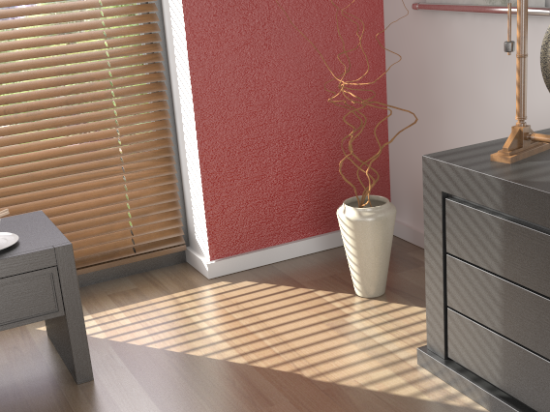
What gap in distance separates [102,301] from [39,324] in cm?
25

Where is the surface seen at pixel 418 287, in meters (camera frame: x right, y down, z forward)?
(0.49, 0.28, 2.95)

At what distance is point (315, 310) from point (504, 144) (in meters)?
0.88

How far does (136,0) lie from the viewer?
3.00m

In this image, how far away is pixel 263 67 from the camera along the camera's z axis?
10.1 feet

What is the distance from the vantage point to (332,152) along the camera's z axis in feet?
10.8

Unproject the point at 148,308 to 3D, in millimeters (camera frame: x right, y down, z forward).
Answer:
(-437, 354, 2951)

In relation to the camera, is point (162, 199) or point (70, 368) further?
point (162, 199)

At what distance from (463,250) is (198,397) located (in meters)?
0.81

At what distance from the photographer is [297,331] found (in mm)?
2687

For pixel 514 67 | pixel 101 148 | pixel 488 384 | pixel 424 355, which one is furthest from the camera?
pixel 101 148

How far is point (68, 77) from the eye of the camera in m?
2.97

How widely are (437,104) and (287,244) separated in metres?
0.76

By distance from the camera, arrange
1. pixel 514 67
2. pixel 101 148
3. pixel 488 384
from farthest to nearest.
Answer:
pixel 101 148 > pixel 514 67 > pixel 488 384

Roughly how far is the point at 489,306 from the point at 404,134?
4.25 ft

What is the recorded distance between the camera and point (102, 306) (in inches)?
118

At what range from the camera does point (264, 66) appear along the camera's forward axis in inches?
122

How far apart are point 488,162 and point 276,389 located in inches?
32.7

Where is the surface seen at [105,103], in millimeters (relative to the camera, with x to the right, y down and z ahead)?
(-605, -363, 3042)

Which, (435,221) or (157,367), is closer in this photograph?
(435,221)

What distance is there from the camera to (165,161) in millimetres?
3193

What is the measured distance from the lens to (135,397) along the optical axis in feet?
7.75

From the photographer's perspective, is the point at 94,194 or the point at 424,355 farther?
the point at 94,194
